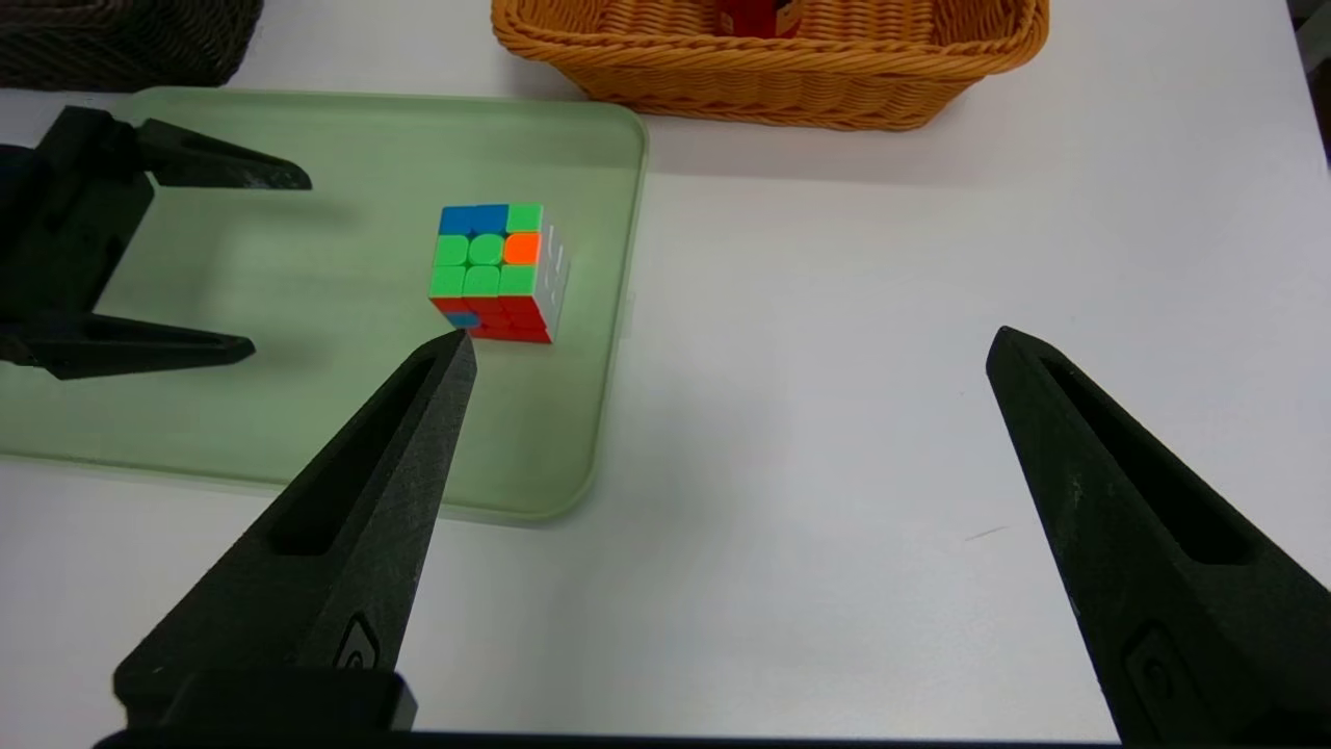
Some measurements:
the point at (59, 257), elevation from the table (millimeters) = 135
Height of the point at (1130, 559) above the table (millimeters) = 267
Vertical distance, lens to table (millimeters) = 351
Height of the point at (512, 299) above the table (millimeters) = 54
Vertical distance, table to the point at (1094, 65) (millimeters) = 0
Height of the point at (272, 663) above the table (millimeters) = 291
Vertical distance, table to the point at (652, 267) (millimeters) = 0
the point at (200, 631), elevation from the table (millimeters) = 289
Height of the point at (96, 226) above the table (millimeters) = 124
